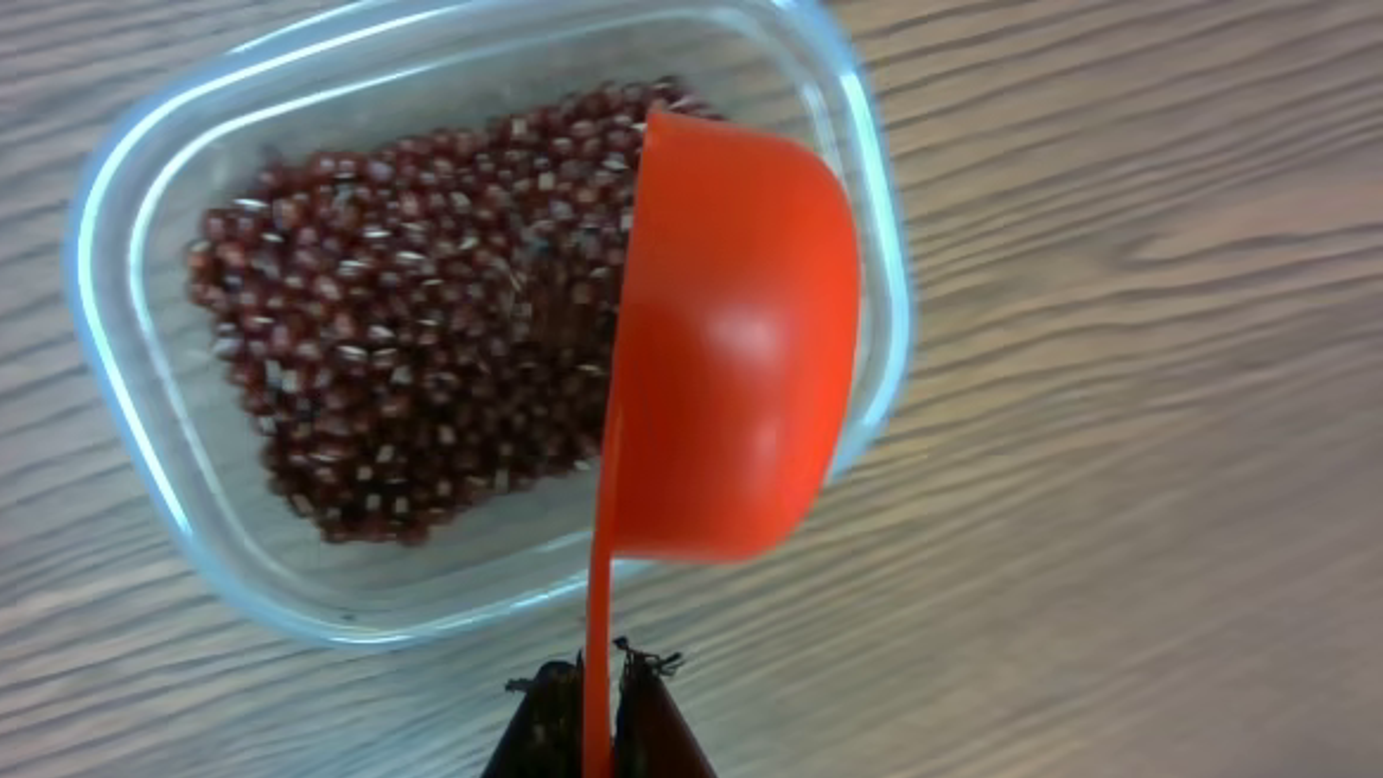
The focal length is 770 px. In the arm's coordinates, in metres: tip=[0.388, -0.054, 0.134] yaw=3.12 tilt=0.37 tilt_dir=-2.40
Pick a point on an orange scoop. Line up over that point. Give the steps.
Orange scoop: at (743, 271)
Where the gripper would land: (506, 493)
Error right in the picture ≈ 0.021 m
Error up in the picture ≈ 0.053 m
Picture right, in the arm's axes = (cos(yaw), sin(yaw)) = (cos(3.12), sin(3.12)) = (-1.000, 0.022)
Picture up, in the arm's axes = (-sin(yaw), cos(yaw)) = (-0.022, -1.000)
Move = error right * picture right + error up * picture up = 0.021 * (-1.000, 0.022) + 0.053 * (-0.022, -1.000) = (-0.022, -0.053) m
Target = tip + move = (0.388, -0.054) + (-0.022, -0.053) = (0.366, -0.107) m
Distance to move = sqrt((-0.022)^2 + (-0.053)^2) = 0.057 m
Lined up before moving (within 0.02 m)? 0.057 >= 0.02, so no
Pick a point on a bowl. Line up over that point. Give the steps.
Bowl: at (489, 43)
Where the gripper would land: (506, 493)
Error right in the picture ≈ 0.001 m
Error up in the picture ≈ 0.112 m
Picture right, in the arm's axes = (cos(yaw), sin(yaw)) = (cos(3.12), sin(3.12)) = (-1.000, 0.022)
Picture up, in the arm's axes = (-sin(yaw), cos(yaw)) = (-0.022, -1.000)
Move = error right * picture right + error up * picture up = 0.001 * (-1.000, 0.022) + 0.112 * (-0.022, -1.000) = (-0.003, -0.112) m
Target = tip + move = (0.388, -0.054) + (-0.003, -0.112) = (0.385, -0.166) m
Distance to move = sqrt((-0.003)^2 + (-0.112)^2) = 0.112 m
Lined up before moving (within 0.02 m)? 0.112 >= 0.02, so no
